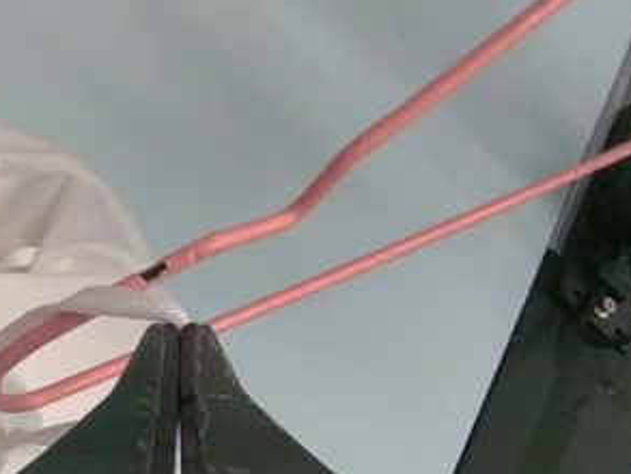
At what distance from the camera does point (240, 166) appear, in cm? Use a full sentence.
The depth of point (240, 166) is 48.0 cm.
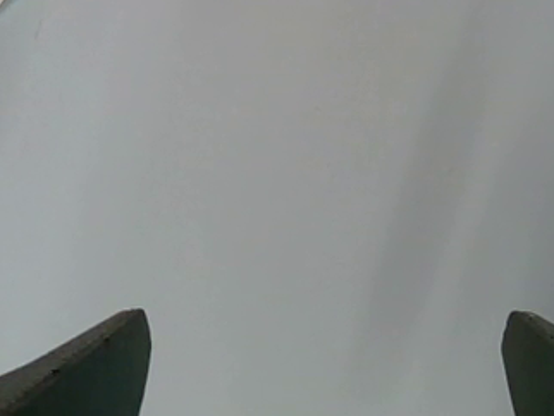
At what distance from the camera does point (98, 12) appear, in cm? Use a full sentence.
The depth of point (98, 12) is 51.6 cm.
